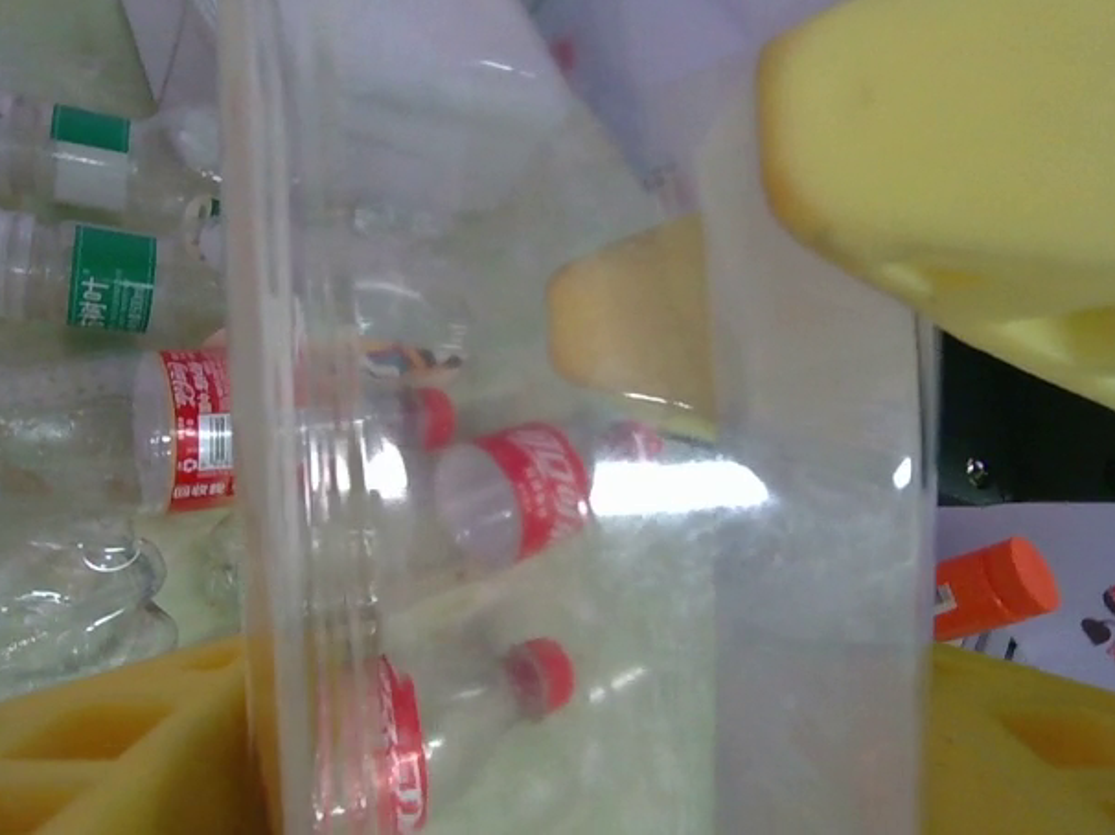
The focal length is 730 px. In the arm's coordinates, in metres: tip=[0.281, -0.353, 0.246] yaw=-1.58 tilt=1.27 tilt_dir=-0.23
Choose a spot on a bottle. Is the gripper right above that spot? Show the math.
Bottle: at (80, 274)
Spot straight below the gripper: (576, 618)
Gap right in the image: about -0.105 m
Gap up in the image: about 0.163 m
Image right, in the arm's axes = (cos(yaw), sin(yaw)) = (cos(-1.58), sin(-1.58)) = (-0.009, -1.000)
Image up, in the arm's axes = (-sin(yaw), cos(yaw)) = (1.000, -0.009)
Move = gap right * image right + gap up * image up = -0.105 * (-0.009, -1.000) + 0.163 * (1.000, -0.009) = (0.164, 0.104) m
Goal = tip + move = (0.281, -0.353) + (0.164, 0.104) = (0.445, -0.249) m
Length of the move = sqrt(0.164^2 + 0.104^2) = 0.194 m
Lined up (within 0.02 m)? 0.194 >= 0.02, so no
